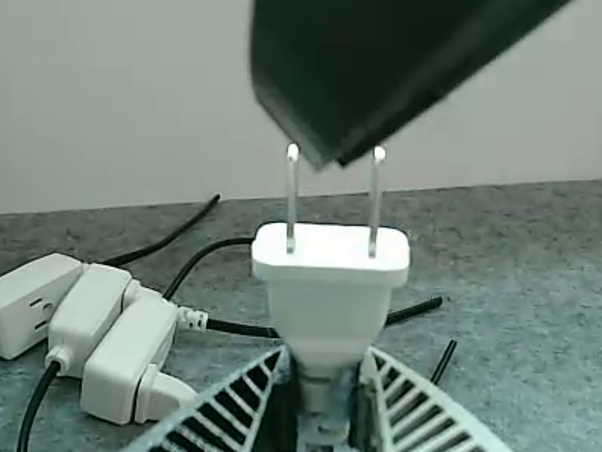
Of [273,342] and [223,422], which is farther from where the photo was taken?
[273,342]

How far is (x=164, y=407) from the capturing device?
0.26 meters

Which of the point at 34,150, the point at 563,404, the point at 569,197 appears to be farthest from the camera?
the point at 569,197

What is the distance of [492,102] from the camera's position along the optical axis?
0.49 meters

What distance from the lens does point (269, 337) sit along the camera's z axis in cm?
32.6

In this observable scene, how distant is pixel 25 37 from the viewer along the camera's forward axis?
374 mm

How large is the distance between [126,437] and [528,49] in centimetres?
37.1

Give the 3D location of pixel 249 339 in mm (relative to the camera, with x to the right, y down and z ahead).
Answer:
(-25, 54, 325)

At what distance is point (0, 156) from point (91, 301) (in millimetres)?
153

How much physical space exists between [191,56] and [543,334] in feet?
0.83

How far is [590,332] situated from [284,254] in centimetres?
31.8

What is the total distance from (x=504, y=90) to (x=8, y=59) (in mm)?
318

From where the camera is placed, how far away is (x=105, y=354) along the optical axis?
0.853 feet

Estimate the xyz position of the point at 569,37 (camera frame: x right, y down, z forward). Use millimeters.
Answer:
(188, -132, 482)

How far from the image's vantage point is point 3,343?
286mm

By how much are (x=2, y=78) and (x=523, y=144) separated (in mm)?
355

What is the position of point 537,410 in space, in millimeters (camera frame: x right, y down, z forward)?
(109, 85, 309)

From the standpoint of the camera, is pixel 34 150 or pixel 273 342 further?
pixel 34 150

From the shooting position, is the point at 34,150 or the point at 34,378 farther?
the point at 34,150

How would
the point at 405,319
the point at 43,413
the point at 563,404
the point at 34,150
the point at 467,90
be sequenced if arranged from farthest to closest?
the point at 467,90 > the point at 34,150 > the point at 405,319 > the point at 563,404 > the point at 43,413

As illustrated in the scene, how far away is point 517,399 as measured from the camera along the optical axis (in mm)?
313

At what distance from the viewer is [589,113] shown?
520 mm

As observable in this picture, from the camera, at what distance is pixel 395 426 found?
100 millimetres
